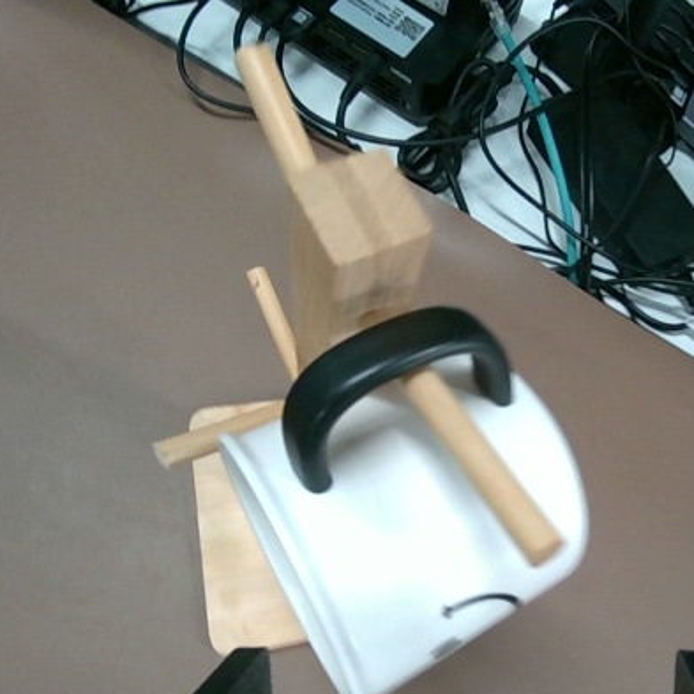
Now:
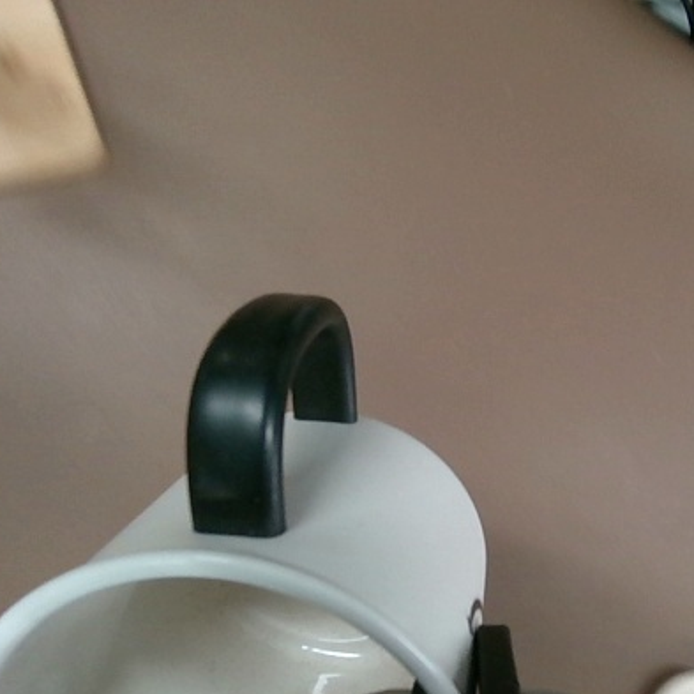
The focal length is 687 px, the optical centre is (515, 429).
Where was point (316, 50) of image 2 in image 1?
[629, 508]
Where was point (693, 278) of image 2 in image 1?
out of view
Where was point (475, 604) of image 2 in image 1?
moved
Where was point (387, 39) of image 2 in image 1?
[682, 499]
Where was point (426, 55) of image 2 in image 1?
out of view
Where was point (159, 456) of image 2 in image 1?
out of view
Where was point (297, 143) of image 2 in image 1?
[611, 588]
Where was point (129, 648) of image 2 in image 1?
out of view
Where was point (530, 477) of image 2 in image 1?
out of view
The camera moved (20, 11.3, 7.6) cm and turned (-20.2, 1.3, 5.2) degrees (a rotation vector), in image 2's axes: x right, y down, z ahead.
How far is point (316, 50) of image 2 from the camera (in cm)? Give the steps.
Match in image 1: (629, 508)
Lens distortion: small
Without the rotation = (629, 508) rotated by (20.2, -1.3, -5.2) degrees = (611, 252)
Disparity in x = 611 − 316 = 295 px
Pixels from centre = 611 − 515 = 96 px
Depth = (focal length × move right − pixels from centre × move ahead) / disparity = (687 × 20 − 96 × 7.6) / 295 = (13740 − 729.6) / 295 = 13010.4 / 295 = 44.1 cm
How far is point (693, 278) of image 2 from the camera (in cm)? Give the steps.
Match in image 1: out of view, so can't triangulate
Depth by eye ≈ 51.2 cm
